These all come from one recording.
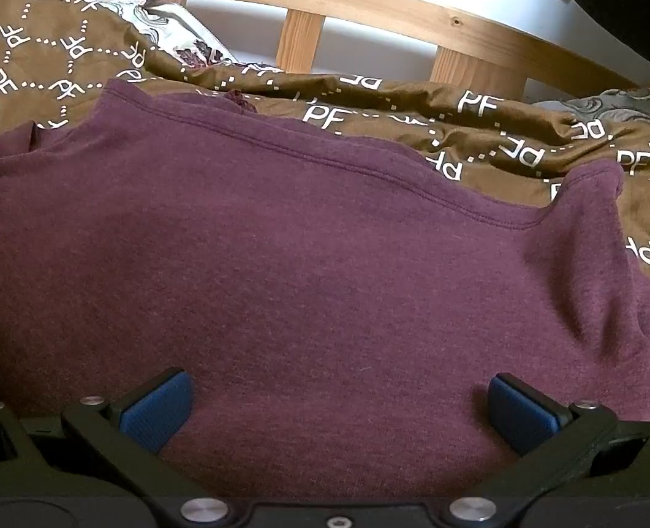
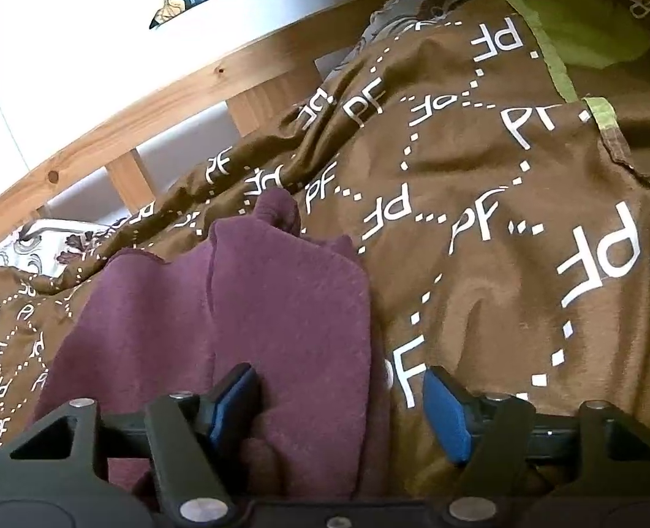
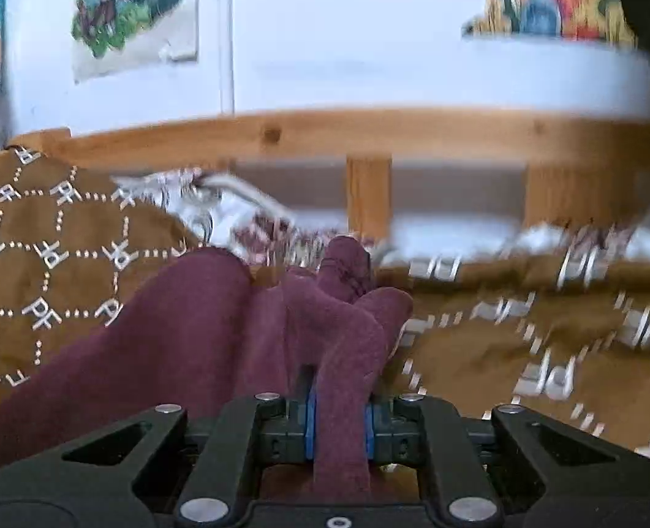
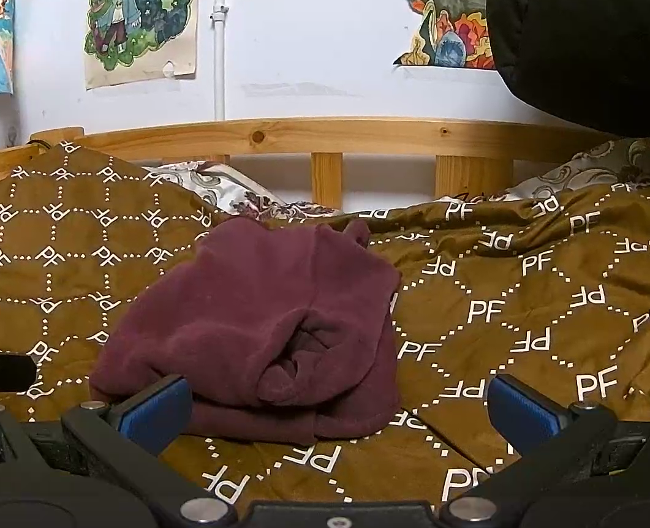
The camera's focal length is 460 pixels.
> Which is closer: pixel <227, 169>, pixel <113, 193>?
pixel <113, 193>
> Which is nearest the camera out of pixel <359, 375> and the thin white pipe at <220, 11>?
pixel <359, 375>
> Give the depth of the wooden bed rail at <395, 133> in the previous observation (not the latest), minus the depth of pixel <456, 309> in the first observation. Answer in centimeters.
26.3
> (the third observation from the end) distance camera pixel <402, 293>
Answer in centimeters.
20.3
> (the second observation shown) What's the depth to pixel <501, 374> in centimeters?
12.6
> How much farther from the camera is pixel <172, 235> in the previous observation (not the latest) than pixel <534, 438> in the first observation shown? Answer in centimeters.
34.9
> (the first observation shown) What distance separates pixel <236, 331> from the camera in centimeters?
16.2
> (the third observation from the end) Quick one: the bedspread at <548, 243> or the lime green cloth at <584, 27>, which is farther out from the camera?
lime green cloth
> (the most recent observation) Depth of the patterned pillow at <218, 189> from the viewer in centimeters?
69.7
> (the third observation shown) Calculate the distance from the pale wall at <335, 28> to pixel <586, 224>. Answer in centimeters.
36.7
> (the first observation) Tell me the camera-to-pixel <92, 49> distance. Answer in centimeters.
40.4
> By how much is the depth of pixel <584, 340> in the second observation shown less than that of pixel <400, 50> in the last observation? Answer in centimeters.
57.9
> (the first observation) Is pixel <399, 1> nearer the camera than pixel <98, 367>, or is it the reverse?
pixel <98, 367>
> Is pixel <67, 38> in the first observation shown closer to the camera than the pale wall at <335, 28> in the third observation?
Yep.
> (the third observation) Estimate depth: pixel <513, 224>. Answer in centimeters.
47.0
